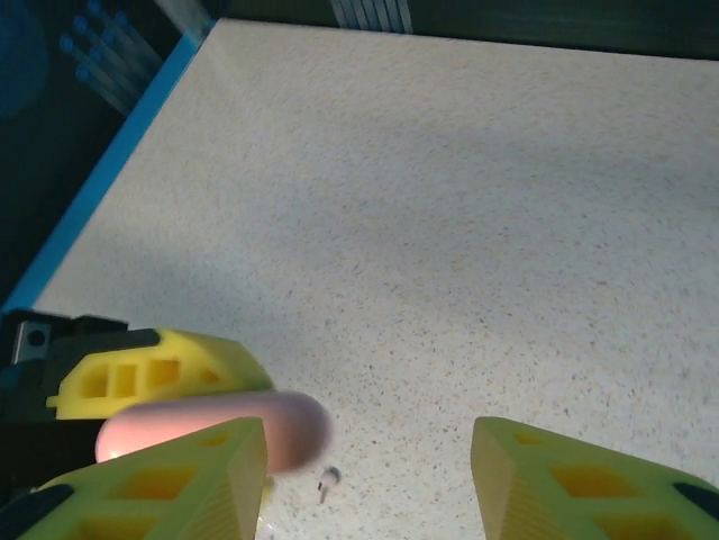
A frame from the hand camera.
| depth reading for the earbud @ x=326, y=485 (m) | 0.43 |
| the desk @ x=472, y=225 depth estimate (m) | 0.49 |
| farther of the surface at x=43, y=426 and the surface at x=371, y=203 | surface at x=371, y=203 |
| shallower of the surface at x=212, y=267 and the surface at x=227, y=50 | surface at x=212, y=267 |
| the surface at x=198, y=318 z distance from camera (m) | 0.55 |
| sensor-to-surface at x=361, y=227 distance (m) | 0.53 |
